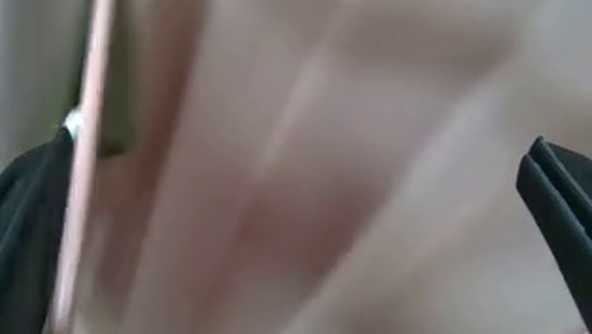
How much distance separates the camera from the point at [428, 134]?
46.8 centimetres, roughly.
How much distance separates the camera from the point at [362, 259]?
58.6 centimetres, roughly.
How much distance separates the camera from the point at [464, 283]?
58.3 centimetres, roughly.
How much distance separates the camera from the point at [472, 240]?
54.1 centimetres, roughly.
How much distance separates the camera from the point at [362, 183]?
51.5 centimetres, roughly.
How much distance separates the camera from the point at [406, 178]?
50.0 centimetres, roughly.
